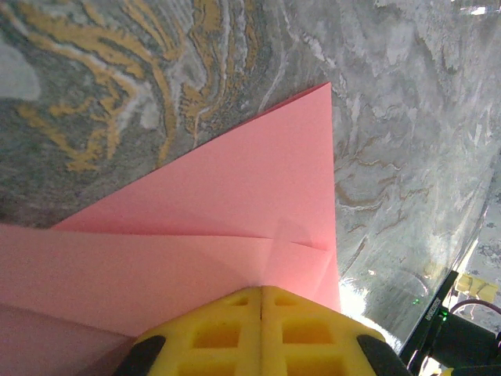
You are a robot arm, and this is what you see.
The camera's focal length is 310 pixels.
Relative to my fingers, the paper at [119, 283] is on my left.
